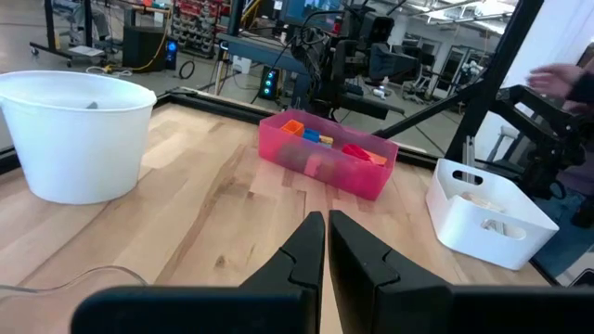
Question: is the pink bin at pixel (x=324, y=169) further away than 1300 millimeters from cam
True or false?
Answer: False

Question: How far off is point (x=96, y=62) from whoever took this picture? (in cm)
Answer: Approximately 380.9 centimeters

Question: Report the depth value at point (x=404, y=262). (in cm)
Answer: Approximately 6.8 centimeters

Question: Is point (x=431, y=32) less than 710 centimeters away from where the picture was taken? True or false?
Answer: True

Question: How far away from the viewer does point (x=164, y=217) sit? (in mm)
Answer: Approximately 350 millimeters

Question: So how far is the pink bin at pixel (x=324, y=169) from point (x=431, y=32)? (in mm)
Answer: Approximately 4091 millimeters

